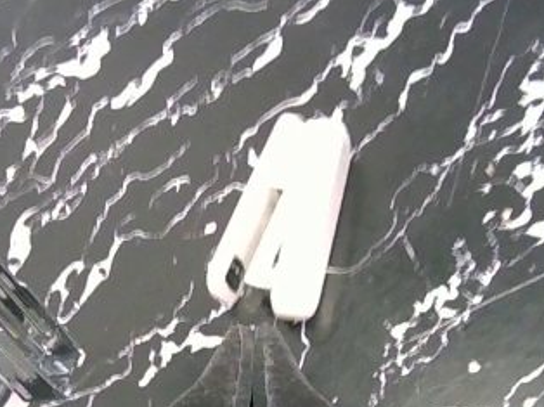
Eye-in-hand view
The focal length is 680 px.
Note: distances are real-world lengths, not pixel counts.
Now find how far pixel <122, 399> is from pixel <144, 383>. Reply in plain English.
In the real scene, pixel <144, 383> and pixel <122, 399> are separated by 1.4 cm, point to point.
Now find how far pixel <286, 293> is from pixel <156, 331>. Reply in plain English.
In the real scene, pixel <156, 331> and pixel <286, 293> are separated by 8.1 cm, point to point.
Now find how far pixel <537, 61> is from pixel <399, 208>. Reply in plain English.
In the real scene, pixel <399, 208> and pixel <537, 61> are separated by 11.2 cm, point to point.
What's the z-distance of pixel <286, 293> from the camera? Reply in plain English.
The range from the camera to pixel <286, 293> is 31.0 cm.
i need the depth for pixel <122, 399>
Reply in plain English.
Measured from the camera, pixel <122, 399> is 33.5 cm away.
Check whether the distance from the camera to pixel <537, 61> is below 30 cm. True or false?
False
